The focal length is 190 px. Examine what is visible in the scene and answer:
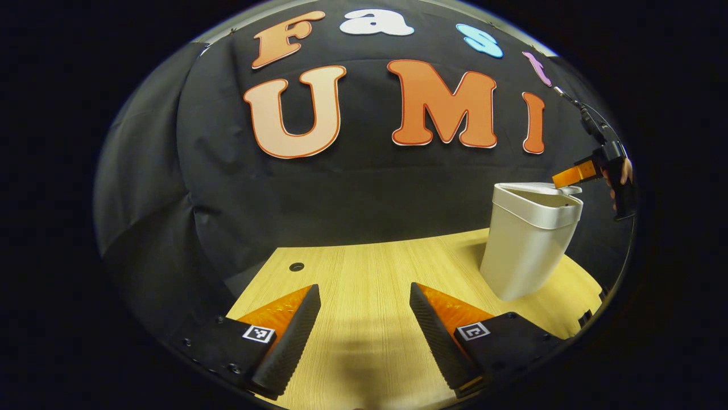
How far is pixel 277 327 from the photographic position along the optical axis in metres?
0.075

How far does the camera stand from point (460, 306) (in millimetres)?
95

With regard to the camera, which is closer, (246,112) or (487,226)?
(246,112)

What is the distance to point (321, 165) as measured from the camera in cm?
48.8

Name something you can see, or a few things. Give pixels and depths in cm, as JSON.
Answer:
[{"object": "desk", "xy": [364, 273], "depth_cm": 52.0}]

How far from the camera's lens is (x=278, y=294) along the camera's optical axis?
42.8cm

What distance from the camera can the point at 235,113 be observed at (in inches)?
15.48

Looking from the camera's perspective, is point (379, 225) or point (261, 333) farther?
point (379, 225)

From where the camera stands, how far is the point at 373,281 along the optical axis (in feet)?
1.587

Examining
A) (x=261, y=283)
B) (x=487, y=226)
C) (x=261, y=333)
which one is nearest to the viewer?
(x=261, y=333)

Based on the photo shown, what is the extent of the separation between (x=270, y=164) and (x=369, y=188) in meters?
0.311

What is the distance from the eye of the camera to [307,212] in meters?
0.567

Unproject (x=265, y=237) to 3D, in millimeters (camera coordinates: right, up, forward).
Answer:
(-359, -119, 595)

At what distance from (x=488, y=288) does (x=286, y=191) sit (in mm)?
676

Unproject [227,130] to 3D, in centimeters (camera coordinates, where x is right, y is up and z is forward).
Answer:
(-42.6, 27.8, 40.4)

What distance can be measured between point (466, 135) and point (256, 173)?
654 millimetres

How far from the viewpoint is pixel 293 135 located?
1.430 feet

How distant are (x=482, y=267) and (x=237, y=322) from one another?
0.571 meters
